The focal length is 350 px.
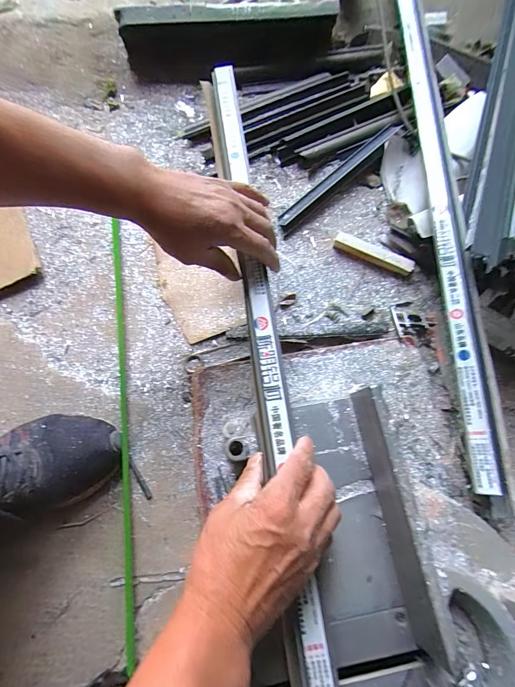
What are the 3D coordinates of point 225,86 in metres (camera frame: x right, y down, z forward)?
(-0.046, -0.370, 0.496)

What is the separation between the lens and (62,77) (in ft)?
2.095

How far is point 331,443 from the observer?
36.8 cm

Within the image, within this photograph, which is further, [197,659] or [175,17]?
[175,17]

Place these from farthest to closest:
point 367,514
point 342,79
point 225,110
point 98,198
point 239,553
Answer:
1. point 342,79
2. point 225,110
3. point 367,514
4. point 98,198
5. point 239,553

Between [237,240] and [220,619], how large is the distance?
315mm

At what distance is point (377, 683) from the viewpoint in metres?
0.304

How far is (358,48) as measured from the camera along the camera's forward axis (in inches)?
25.23

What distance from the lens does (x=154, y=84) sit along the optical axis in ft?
2.146

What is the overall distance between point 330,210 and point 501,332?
12.38 inches

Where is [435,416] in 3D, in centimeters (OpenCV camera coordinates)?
(23.4, 9.7, 45.5)

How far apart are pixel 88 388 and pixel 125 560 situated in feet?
0.743

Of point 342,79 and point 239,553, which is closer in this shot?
point 239,553

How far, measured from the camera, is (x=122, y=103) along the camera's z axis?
64.2 cm

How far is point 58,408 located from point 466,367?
1.734 feet

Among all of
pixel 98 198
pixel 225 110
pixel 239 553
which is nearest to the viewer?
pixel 239 553

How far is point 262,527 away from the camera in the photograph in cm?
25.2

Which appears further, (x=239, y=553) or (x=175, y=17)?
(x=175, y=17)

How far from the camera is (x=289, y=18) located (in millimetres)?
587

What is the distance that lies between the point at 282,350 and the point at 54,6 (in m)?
0.782

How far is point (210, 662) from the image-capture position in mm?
203

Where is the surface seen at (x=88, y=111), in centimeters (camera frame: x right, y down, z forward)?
(-31.5, -43.2, 64.3)

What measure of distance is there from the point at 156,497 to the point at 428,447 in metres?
0.353
